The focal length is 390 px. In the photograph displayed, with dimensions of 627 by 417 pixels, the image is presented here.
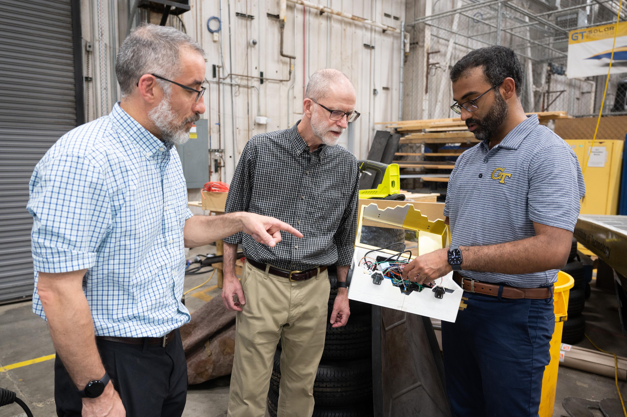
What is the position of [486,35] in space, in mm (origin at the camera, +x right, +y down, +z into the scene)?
(4893, -4868, 10867)

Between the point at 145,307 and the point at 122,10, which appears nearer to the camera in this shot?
the point at 145,307

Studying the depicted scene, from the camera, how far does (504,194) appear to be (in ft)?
5.16

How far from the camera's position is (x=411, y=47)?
9.25 meters

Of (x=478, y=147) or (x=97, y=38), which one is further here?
(x=97, y=38)

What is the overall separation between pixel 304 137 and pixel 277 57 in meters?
5.60

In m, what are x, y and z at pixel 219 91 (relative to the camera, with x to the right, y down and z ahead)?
(-1.56, -1.93, 6.38)

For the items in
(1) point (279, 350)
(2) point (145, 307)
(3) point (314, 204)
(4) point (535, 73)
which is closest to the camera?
(2) point (145, 307)

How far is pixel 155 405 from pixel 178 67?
113 centimetres

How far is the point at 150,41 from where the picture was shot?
4.00 feet

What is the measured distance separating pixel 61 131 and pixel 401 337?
475 centimetres

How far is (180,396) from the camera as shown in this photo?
4.83 ft

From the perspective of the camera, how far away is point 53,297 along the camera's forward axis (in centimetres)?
99

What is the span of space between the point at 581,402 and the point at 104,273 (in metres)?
3.32

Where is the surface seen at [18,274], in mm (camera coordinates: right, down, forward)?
(-3515, 791, 4594)

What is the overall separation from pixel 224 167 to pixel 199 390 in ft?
14.1

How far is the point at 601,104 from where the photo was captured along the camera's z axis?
4582mm

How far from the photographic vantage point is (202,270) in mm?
5652

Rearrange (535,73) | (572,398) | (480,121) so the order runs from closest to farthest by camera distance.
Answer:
1. (480,121)
2. (572,398)
3. (535,73)

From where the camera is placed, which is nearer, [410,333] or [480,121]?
[480,121]

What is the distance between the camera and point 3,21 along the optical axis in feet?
13.9

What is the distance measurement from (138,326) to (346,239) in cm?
128

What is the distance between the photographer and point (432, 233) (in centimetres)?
202
